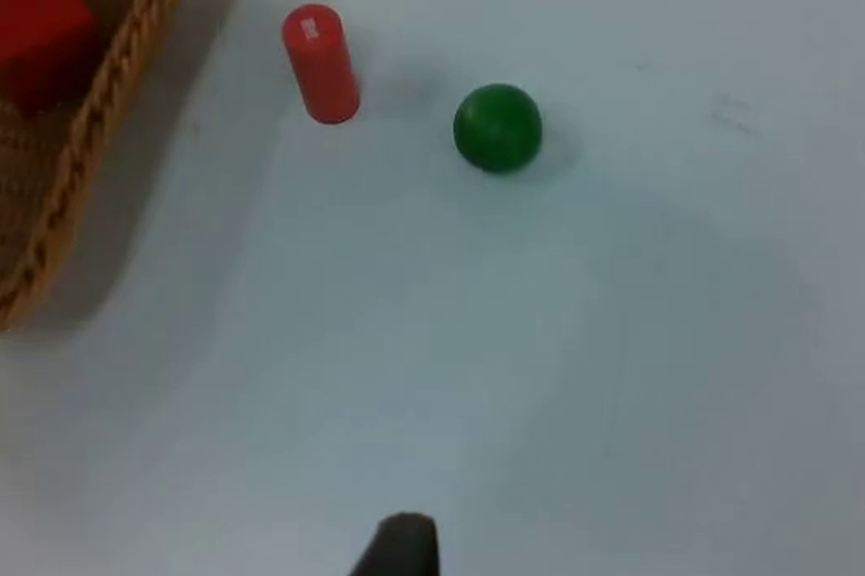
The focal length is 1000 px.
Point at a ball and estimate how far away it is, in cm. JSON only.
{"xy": [500, 125], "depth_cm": 49.1}
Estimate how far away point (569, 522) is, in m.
0.45
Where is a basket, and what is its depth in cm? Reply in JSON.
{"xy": [106, 135], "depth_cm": 46.8}
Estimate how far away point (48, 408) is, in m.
0.48
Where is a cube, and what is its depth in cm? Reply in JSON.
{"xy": [27, 23], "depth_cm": 49.0}
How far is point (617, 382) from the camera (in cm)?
47.4
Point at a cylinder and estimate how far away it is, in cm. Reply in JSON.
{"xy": [320, 63], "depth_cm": 49.2}
